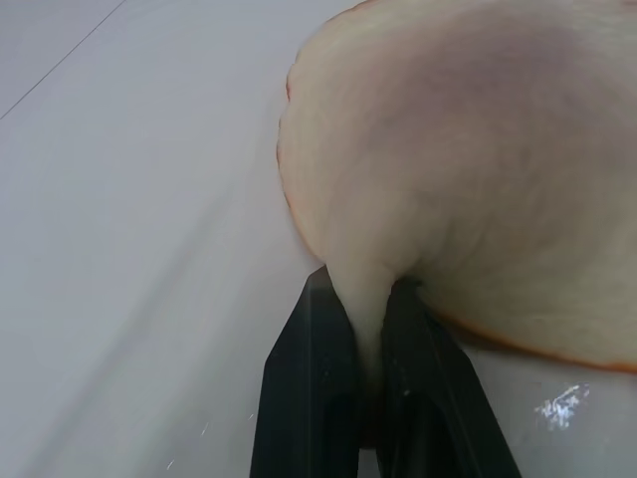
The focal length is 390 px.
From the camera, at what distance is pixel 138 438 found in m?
0.10

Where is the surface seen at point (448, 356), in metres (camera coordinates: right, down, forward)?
(0.021, 0.019, 0.064)

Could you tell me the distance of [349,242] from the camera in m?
0.07

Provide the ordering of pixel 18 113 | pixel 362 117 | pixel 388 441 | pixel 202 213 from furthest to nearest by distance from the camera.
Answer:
pixel 18 113 → pixel 202 213 → pixel 362 117 → pixel 388 441

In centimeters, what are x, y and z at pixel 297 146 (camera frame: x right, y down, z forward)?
(-0.6, -2.6, 10.7)

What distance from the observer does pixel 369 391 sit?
0.220ft

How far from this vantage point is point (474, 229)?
0.07m

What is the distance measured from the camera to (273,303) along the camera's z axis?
0.354 ft

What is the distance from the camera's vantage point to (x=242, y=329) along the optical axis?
10.9 cm

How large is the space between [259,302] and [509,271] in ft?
0.21

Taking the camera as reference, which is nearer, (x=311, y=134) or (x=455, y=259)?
(x=455, y=259)

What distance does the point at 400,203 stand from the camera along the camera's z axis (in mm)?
75

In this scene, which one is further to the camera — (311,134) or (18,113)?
(18,113)

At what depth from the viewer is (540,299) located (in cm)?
7.6

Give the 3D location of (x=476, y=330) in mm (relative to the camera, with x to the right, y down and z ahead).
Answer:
(31, 18, 78)

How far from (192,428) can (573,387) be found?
0.294 ft

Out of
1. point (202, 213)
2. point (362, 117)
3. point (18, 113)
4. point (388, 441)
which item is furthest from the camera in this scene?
point (18, 113)

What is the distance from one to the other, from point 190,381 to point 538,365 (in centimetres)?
8.6

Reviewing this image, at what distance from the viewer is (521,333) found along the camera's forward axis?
0.08 meters

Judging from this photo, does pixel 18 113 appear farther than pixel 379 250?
Yes

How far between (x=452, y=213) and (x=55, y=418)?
125 millimetres

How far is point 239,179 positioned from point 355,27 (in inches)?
2.35

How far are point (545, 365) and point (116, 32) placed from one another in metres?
0.26
